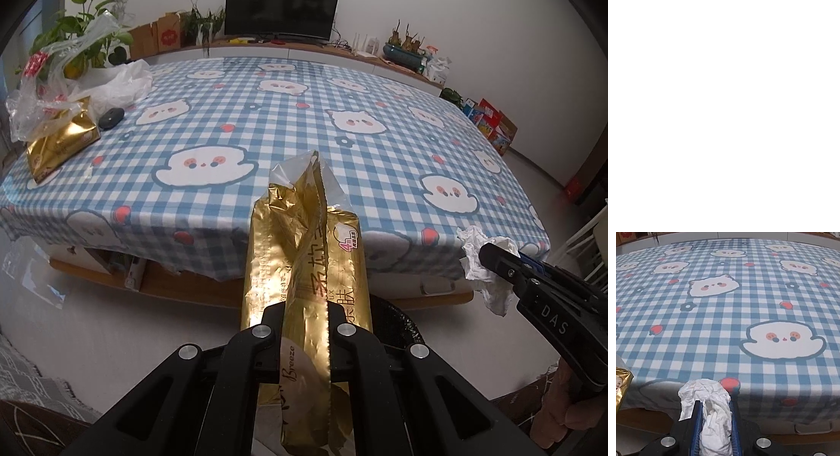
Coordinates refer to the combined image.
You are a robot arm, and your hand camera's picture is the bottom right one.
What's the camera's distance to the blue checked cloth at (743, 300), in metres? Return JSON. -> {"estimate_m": 0.329}
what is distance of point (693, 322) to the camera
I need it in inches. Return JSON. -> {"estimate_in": 11.6}
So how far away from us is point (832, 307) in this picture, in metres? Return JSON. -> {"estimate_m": 0.314}
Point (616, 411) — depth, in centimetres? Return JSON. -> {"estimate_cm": 15.3}
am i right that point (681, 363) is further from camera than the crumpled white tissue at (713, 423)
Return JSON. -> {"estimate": true}
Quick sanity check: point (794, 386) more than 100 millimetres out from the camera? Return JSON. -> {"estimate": true}
